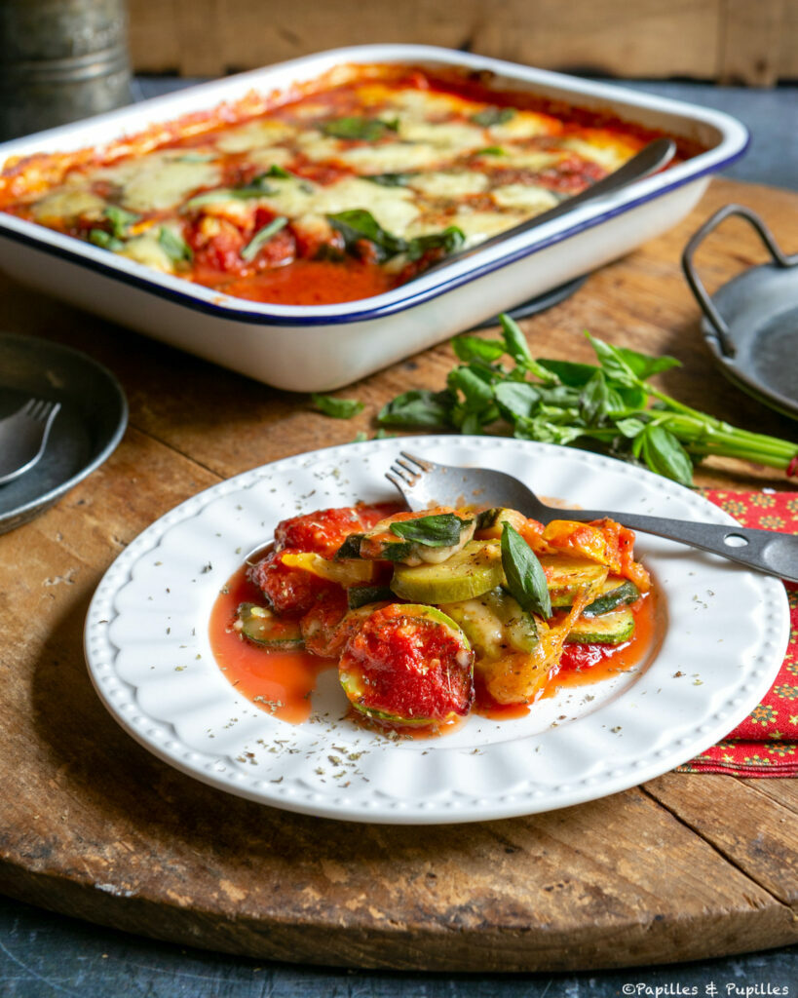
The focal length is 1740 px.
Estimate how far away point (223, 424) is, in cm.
90.9
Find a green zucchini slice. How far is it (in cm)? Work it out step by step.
Location: (452, 576)
Endpoints: (394, 591), (501, 562)
Apparent span = sqrt((501 - 394)**2 + (591 - 562)**2) = 111 px
Physical span ~ 4.2 cm
Distance from the camera = focal length * physical span / apparent span = 1740 * 4.2 / 111 = 65.8 cm
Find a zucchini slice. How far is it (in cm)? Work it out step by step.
Location: (408, 667)
Endpoints: (343, 652), (473, 681)
Apparent span = sqrt((473 - 343)**2 + (681 - 652)**2) = 133 px
Physical span ~ 4.9 cm
Distance from the camera = focal length * physical span / apparent span = 1740 * 4.9 / 133 = 64.1 cm
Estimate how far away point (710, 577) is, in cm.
70.5
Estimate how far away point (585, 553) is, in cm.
68.1
